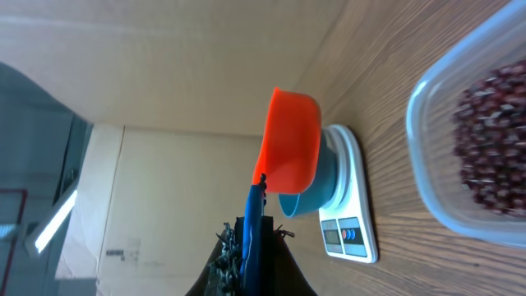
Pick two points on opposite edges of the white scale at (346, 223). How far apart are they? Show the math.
Real span: about 21.0 cm
Edge pixels: (330, 126), (352, 260)
Span in pixels = sqrt((352 - 330)^2 + (260 - 126)^2) = 136 px
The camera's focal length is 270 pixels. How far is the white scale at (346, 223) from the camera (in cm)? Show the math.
Depth = focal length * real span / span in pixels = 270 * 21.0 / 136 = 41.7 cm
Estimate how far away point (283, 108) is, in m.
0.139
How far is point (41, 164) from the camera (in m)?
2.736
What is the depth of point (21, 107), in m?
2.773
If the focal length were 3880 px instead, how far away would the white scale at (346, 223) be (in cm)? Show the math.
Depth = focal length * real span / span in pixels = 3880 * 21.0 / 136 = 599.1 cm
